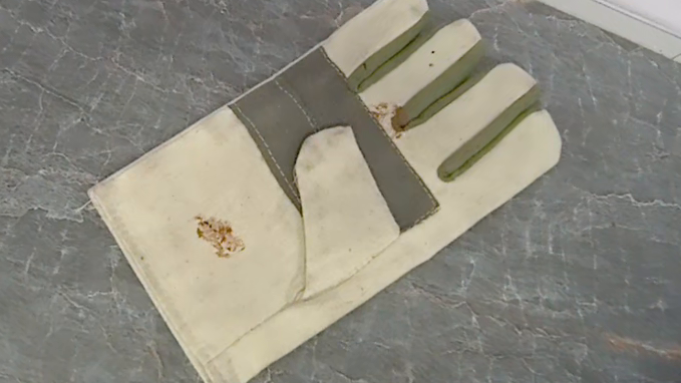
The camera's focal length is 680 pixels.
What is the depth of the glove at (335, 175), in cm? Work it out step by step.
Actual span ≈ 25.2 cm
Edges: (152, 296), (506, 64)
Span in the image = √((506 - 152)² + (296 - 64)²) = 423 px
Depth = focal length · actual span / span in the image = 680 · 25.2 / 423 = 40.5 cm
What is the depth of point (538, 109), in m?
0.415
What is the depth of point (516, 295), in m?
0.383
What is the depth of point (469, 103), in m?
0.411
